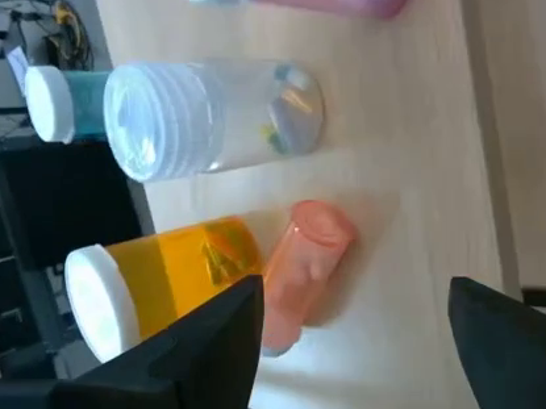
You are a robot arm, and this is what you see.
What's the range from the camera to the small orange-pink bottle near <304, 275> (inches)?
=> 6 inches
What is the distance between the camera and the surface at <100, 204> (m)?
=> 2.38 metres
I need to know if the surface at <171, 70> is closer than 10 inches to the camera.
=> yes
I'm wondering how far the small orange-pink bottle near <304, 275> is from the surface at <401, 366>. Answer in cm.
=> 5 centimetres
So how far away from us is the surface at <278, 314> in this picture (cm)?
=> 16 centimetres
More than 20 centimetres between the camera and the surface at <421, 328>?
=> no
